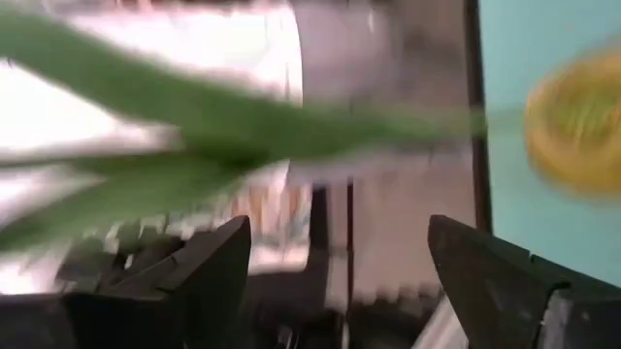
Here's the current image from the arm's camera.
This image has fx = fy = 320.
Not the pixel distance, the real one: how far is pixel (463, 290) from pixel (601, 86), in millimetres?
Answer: 161 millimetres.
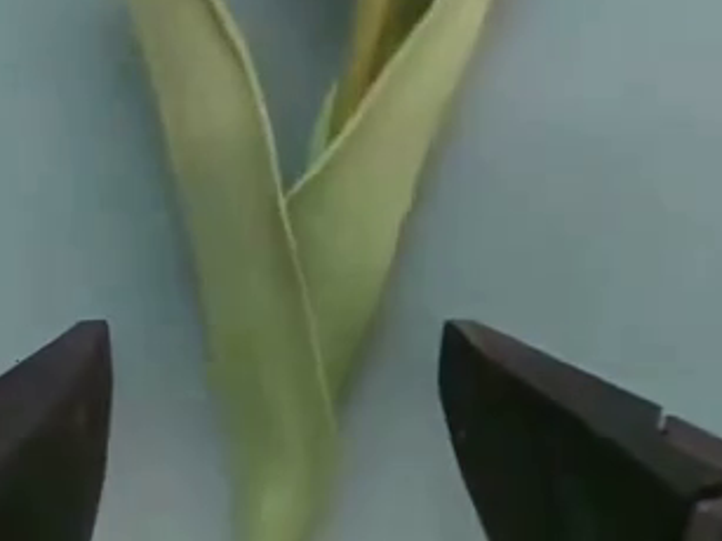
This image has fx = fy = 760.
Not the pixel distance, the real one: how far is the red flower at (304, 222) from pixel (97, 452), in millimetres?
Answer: 42 millimetres.
